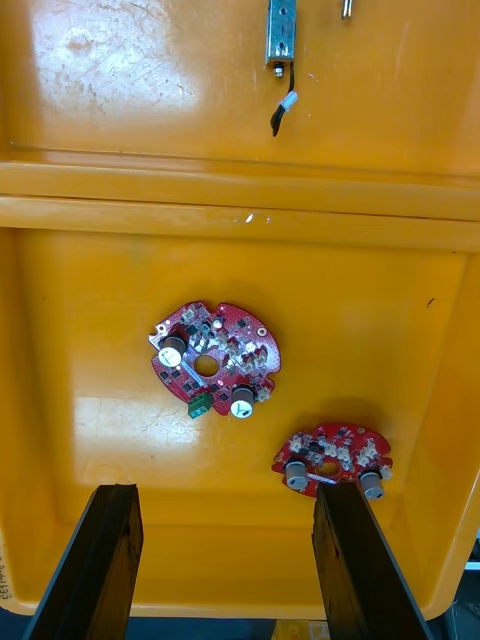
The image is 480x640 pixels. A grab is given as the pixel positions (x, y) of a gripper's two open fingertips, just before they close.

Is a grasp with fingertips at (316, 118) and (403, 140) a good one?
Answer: No

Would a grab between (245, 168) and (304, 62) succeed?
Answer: Yes

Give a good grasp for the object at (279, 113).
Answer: [[251, 106], [297, 130]]

